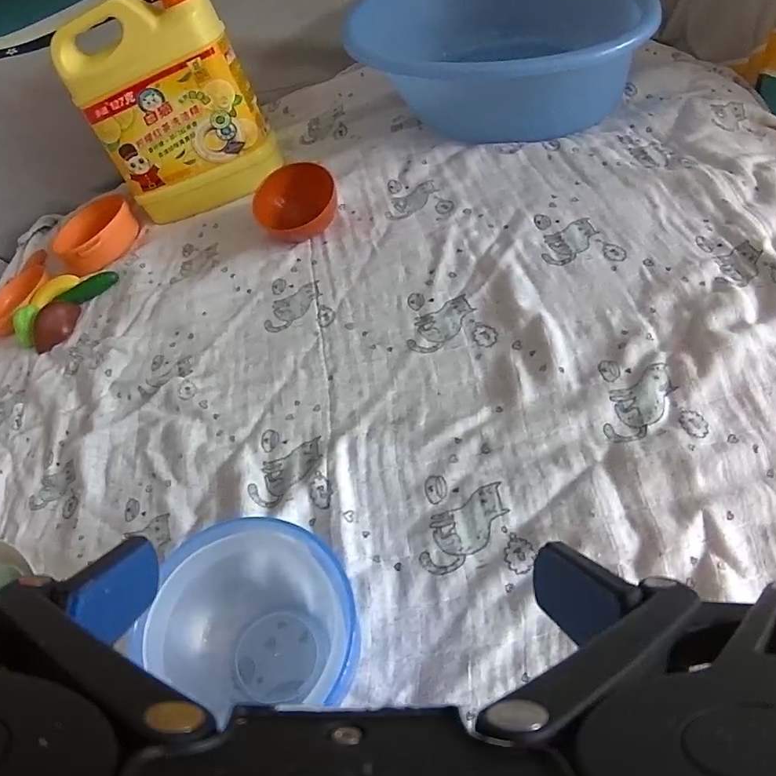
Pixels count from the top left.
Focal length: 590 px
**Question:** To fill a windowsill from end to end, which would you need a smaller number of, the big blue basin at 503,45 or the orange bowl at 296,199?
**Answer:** the big blue basin

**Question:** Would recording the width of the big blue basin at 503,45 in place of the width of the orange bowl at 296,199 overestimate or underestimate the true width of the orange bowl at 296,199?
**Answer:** overestimate

